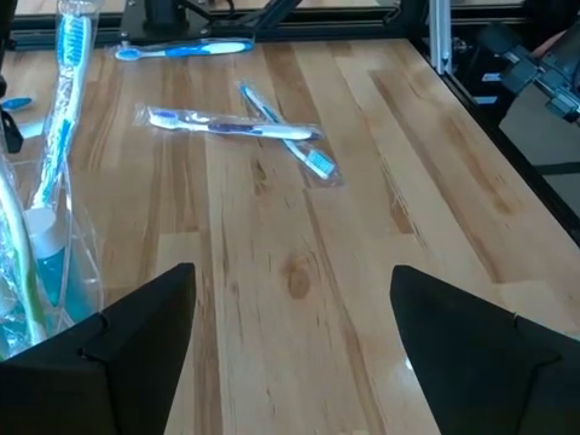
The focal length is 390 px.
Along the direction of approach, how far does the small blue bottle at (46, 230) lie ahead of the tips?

4.0 inches

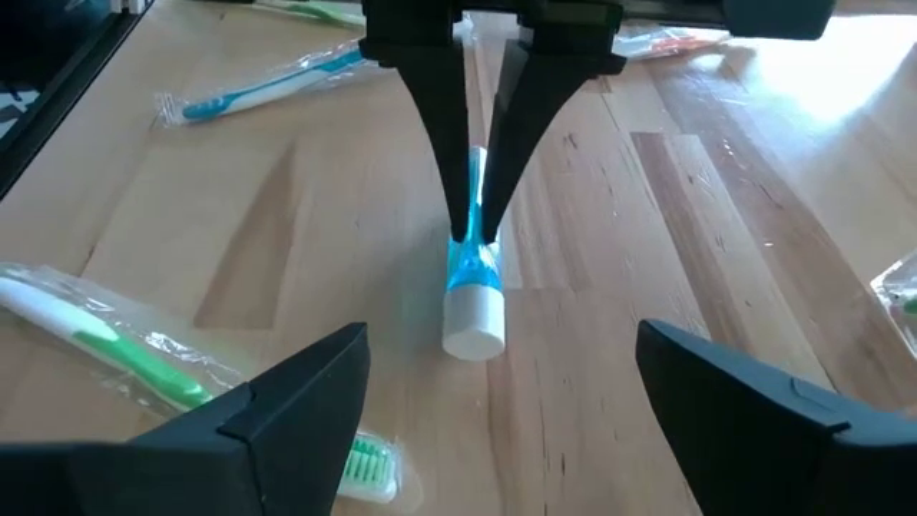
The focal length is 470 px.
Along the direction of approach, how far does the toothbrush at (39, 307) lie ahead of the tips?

2.3 inches

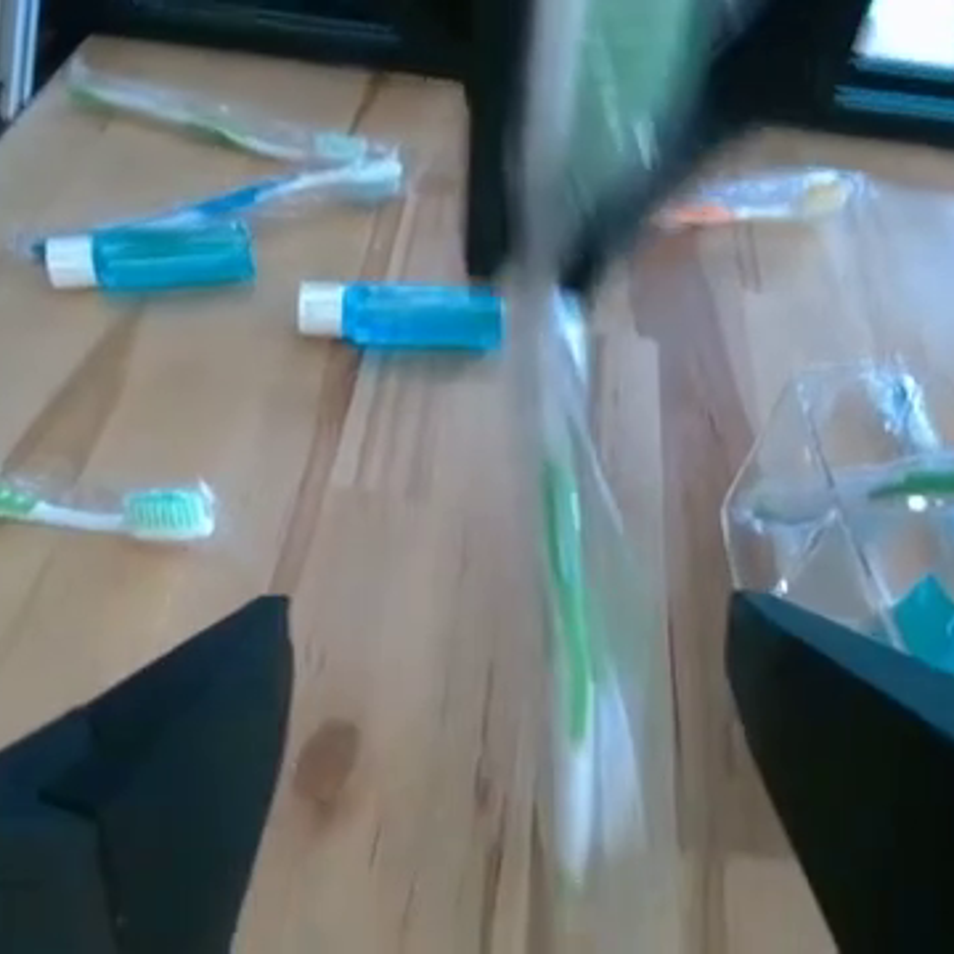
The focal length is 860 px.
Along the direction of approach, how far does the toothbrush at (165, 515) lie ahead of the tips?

7.2 inches

